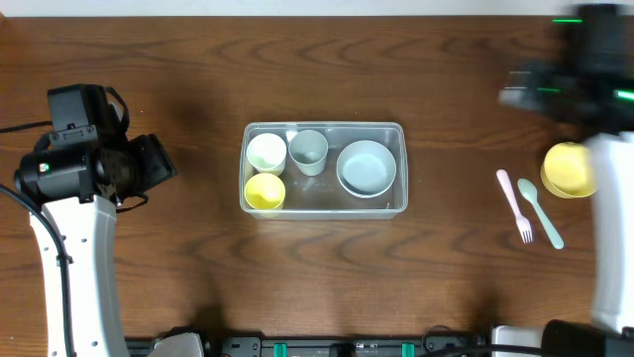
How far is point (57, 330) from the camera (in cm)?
38.9
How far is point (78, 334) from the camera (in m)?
0.387
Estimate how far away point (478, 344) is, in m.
0.705
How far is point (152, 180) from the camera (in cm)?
61.5
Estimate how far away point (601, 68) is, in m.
0.474
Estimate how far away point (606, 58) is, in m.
0.471
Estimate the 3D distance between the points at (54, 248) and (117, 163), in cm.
11.4
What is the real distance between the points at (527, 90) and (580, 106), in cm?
17.0
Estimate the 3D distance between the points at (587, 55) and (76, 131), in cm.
56.2
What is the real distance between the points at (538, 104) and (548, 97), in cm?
1.9
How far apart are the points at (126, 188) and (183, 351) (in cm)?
24.0
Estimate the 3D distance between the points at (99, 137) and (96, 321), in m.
0.201
